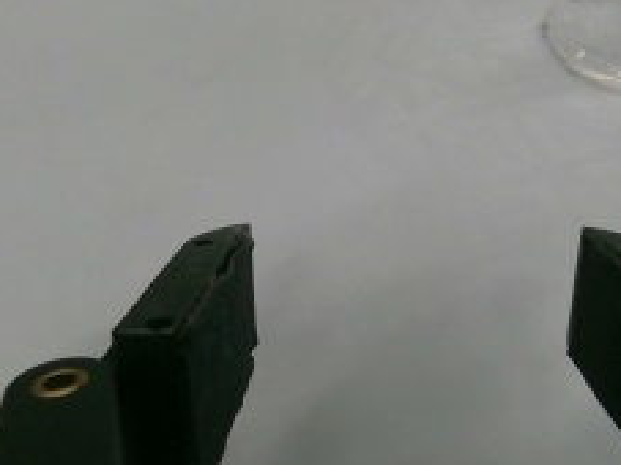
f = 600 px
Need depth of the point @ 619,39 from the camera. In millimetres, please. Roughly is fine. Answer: 183
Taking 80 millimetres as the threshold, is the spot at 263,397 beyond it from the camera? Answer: Yes
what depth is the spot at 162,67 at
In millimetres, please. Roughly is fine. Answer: 185
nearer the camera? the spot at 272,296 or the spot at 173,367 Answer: spot at 173,367
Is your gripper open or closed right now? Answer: It's open.
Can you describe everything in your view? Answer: Two black gripper fingers come in from the lower left and the right edge, over a plain, pale grey surface. A clear, rounded object is partly visible in the top right corner. The rest of the surface looks empty.
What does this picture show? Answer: It shows a robot gripper's black fingers above a pale grey surface, with part of a clear, rounded object in the top right corner.
